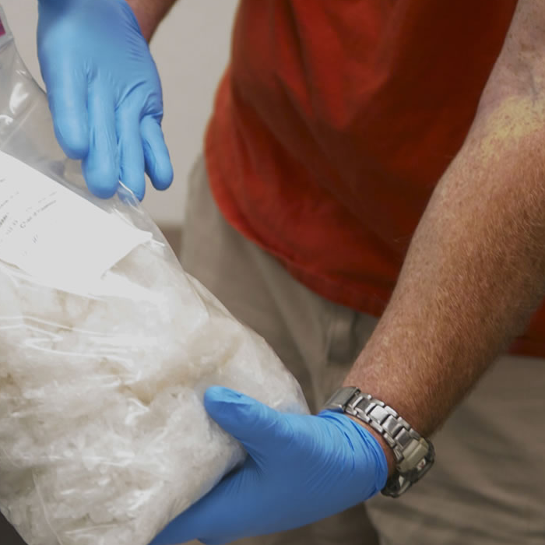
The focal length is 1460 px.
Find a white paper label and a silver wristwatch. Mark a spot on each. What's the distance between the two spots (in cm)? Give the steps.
White paper label: pixel (25, 217), depth ≈ 90.8 cm
Silver wristwatch: pixel (392, 433), depth ≈ 95.2 cm
Offset across the image ≈ 27.4 cm
Depth offset = 95.2 - 90.8 = 4.4 cm
Total distance = sqrt(offset across the image^2 + depth offset^2) = sqrt(27.4^2 + 4.4^2) = 27.8 cm
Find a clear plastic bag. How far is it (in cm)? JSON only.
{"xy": [23, 302], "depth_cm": 88.9}
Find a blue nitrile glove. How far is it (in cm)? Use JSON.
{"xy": [93, 72], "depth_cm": 109.1}
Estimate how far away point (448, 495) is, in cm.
122.2
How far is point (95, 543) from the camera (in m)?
0.878
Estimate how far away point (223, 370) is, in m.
0.921
